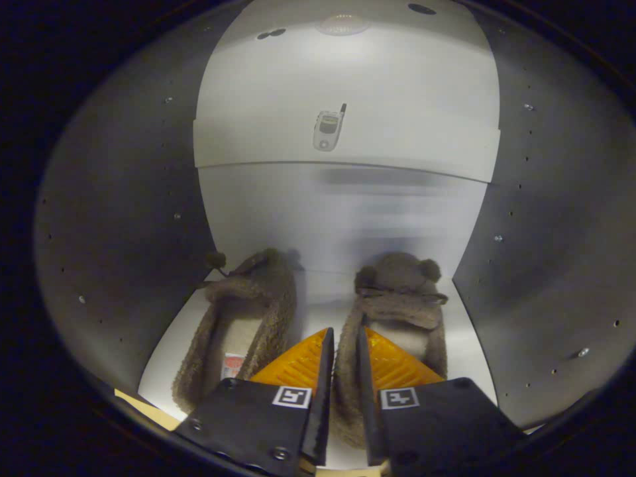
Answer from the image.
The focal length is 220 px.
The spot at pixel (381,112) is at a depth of 17cm.
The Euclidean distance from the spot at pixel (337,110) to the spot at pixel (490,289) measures 26cm.
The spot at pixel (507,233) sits 14cm from the camera.
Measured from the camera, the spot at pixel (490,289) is 16cm away.
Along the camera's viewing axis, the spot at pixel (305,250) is 28cm out.
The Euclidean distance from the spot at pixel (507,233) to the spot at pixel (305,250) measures 23cm.
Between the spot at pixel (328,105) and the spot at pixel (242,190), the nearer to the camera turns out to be the spot at pixel (328,105).
